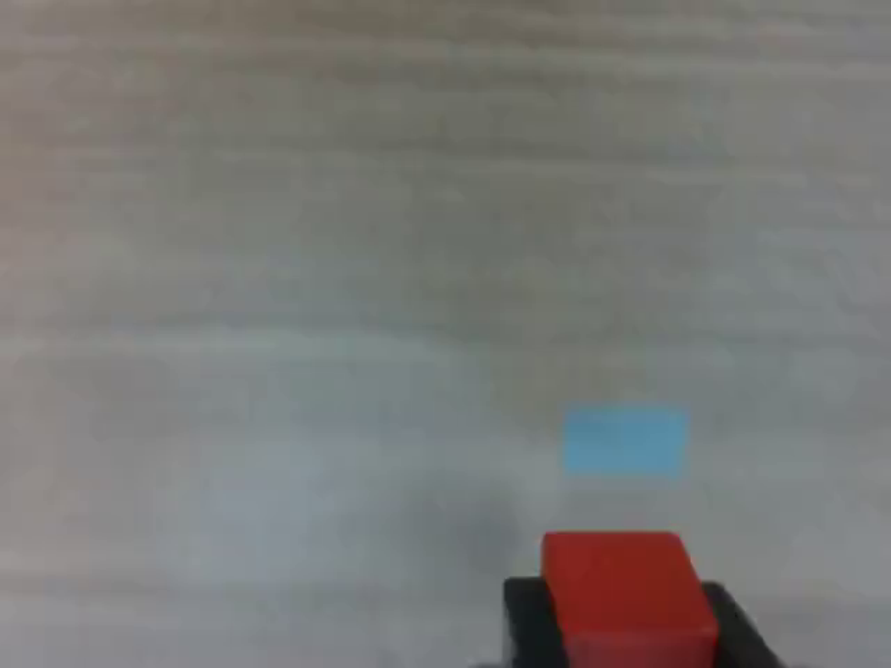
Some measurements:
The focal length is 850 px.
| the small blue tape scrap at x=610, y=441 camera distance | 7.7 inches. |
